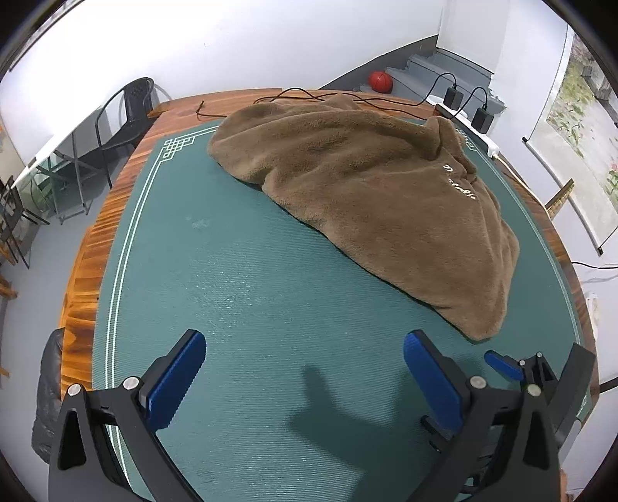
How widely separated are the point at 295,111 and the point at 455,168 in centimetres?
24.4

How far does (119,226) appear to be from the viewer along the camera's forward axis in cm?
27.3

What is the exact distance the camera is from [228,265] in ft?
0.795

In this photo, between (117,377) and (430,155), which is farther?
(430,155)

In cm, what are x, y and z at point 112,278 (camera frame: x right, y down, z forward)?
(-25.0, 2.0, 23.1)

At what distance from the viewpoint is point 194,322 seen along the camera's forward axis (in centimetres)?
21.1

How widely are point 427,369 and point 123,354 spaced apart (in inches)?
10.81

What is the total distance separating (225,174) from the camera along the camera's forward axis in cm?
32.0

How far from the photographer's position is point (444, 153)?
26.4 centimetres

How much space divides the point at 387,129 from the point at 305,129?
10.0 cm

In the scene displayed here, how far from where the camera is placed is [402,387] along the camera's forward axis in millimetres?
180

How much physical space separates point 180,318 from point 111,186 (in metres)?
1.957

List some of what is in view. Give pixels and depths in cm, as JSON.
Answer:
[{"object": "brown fleece garment", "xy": [370, 197], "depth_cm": 23.4}]

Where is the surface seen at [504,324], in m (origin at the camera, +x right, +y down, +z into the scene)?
(0.238, 0.073, 0.202)

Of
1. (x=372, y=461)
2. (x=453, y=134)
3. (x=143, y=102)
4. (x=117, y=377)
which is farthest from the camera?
(x=143, y=102)

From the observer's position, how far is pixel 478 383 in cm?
6.1

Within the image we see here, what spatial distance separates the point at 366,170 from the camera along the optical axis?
251 mm

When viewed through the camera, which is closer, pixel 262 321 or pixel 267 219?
pixel 262 321
